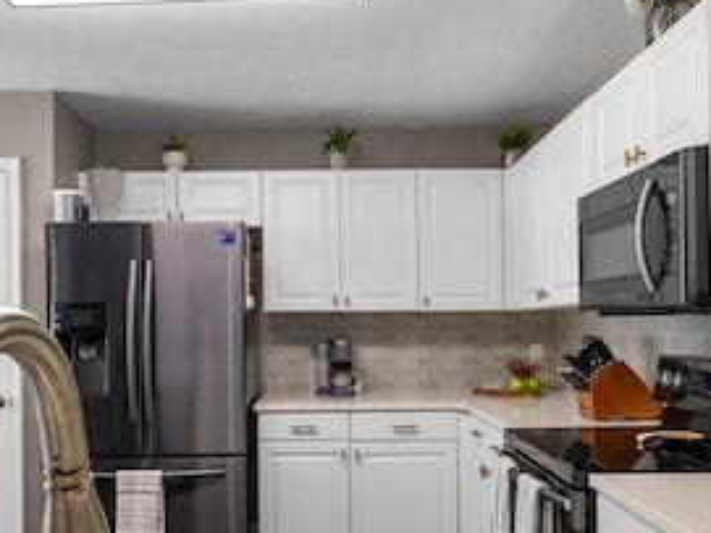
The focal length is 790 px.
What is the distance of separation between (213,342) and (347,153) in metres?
1.38

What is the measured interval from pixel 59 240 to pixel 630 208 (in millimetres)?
2381

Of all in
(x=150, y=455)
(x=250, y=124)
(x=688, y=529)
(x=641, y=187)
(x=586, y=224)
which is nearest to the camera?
(x=688, y=529)

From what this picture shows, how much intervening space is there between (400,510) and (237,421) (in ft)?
2.87

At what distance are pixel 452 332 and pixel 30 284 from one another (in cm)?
219

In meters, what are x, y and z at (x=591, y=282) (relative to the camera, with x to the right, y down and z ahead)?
(0.78, 0.06, 2.64)

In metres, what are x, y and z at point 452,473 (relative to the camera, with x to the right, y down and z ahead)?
(0.45, 0.97, 3.61)

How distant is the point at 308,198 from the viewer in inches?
160

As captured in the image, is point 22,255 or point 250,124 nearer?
point 22,255

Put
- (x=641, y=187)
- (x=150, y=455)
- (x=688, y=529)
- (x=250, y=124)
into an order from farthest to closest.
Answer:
(x=250, y=124) → (x=150, y=455) → (x=641, y=187) → (x=688, y=529)

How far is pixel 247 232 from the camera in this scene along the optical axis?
3872 millimetres

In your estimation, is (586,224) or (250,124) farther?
(250,124)

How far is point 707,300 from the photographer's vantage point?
78.0 inches

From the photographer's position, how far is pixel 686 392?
2637 millimetres

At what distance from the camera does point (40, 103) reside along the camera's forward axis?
3.63 m

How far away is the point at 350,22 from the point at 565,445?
1640 mm

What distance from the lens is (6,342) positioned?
0.54 metres

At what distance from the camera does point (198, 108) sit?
394 centimetres

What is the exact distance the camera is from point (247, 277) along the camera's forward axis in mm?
3634

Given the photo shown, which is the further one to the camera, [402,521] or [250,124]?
[250,124]

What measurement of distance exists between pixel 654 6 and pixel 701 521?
1486mm

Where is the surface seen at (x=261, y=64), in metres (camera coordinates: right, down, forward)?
(-0.40, -0.83, 3.31)

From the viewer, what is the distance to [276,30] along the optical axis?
2.94 meters
